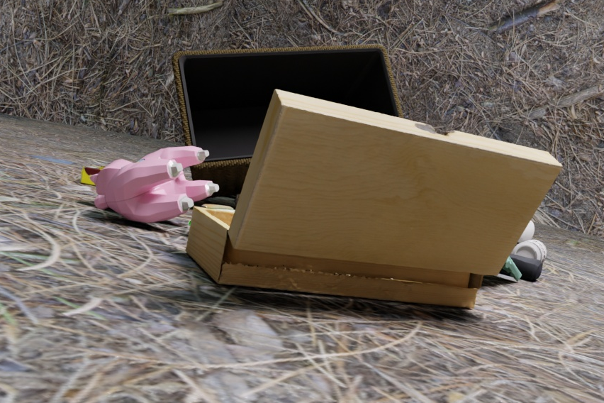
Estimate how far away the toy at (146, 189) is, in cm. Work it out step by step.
Edges: (98, 207), (210, 181)
Real span: about 12.9 cm
Apparent span = sqrt((210 - 98)^2 + (207 - 181)^2) = 115 px
Focal length: about 650 px
Distance = focal length * real span / apparent span = 650 * 12.9 / 115 = 72.9 cm
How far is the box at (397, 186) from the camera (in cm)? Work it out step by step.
Edges: (198, 209), (493, 275)
Real span: about 25.9 cm
Apparent span = sqrt((493 - 198)^2 + (275 - 209)^2) = 302 px
Distance = focal length * real span / apparent span = 650 * 25.9 / 302 = 55.7 cm
